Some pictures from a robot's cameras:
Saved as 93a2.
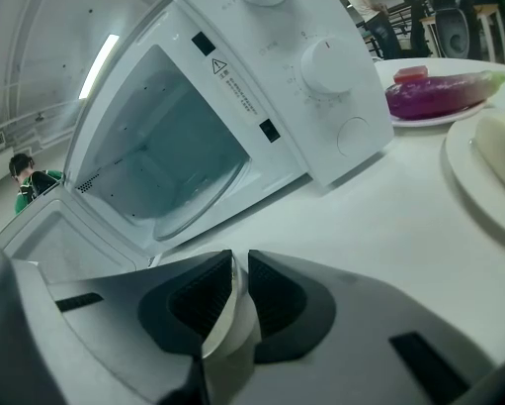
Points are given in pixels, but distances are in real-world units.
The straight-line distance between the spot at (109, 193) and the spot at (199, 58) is thirty-one centimetres.
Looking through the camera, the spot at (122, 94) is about ten centimetres away.
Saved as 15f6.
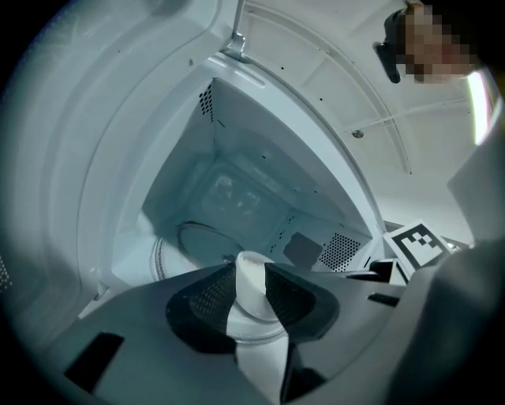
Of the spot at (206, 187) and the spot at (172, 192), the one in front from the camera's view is the spot at (172, 192).
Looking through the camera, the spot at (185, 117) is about seven centimetres away.
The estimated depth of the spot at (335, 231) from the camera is twenty-one centimetres.
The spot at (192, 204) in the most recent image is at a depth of thirty centimetres.
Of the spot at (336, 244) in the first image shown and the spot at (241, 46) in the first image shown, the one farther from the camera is the spot at (336, 244) in the first image shown.
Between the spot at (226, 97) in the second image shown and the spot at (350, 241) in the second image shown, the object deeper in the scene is the spot at (350, 241) in the second image shown.
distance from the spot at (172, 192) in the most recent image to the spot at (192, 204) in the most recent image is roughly ten centimetres
